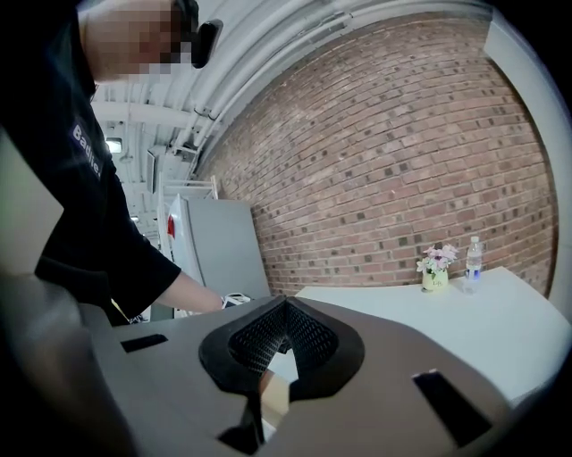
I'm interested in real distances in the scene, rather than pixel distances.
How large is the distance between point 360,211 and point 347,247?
0.699 ft

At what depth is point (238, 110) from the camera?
1156 millimetres

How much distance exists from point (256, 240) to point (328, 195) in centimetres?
66.2

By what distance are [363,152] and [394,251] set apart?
1.737ft

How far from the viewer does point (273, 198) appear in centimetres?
99.5

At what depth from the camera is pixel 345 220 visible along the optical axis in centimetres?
70.6

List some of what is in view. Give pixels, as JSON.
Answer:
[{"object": "water bottle", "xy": [473, 265]}, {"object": "small flower pot", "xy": [434, 278]}]

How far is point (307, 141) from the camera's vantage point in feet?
2.530

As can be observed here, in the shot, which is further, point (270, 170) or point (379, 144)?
point (270, 170)

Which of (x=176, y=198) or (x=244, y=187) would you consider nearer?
(x=176, y=198)

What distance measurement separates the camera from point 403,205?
0.524m

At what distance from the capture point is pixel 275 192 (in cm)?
97.1

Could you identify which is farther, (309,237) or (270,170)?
(270,170)

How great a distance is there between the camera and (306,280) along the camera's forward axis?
907mm

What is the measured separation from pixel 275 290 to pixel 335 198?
878mm

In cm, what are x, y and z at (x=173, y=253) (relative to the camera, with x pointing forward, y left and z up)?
(85.6, 87.7, -19.2)

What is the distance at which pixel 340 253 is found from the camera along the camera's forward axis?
0.743 m

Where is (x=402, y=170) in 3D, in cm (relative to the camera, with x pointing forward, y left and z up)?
(50.1, -54.3, 27.6)
